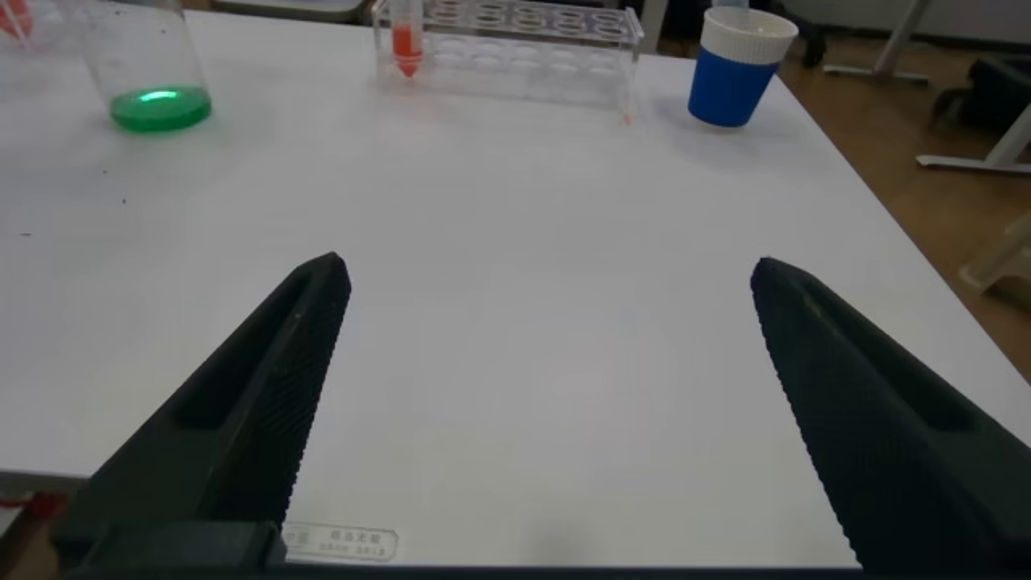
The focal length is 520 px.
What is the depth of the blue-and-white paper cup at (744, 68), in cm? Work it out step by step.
Real size ≈ 6.4 cm
Edge pixels: (698, 60), (772, 74)
Size in pixels = √((772 − 698)² + (74 − 60)²) = 75 px
Depth = focal length × real size ÷ size in pixels = 520 × 6.4 ÷ 75 = 44.4 cm
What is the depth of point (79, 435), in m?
0.234
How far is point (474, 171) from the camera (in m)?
0.415
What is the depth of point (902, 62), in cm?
290.8
